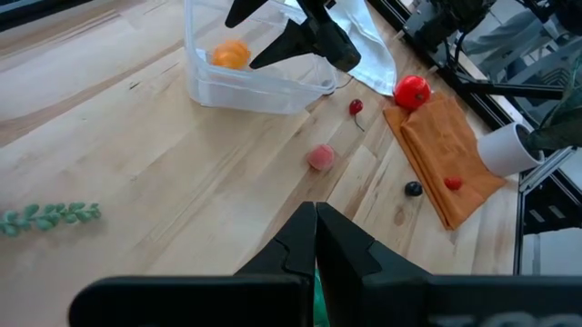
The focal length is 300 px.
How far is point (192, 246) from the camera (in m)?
0.286
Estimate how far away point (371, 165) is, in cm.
44.6
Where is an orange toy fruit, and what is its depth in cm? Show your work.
Location: (231, 55)
Opposite edges: (214, 50), (249, 57)
Size in pixels = √((249 − 214)² + (57 − 50)²) = 36 px
Actual size ≈ 4.2 cm
Distance = focal length × actual size ÷ size in pixels = 300 × 4.2 ÷ 36 = 35.0 cm
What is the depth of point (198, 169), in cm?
31.8
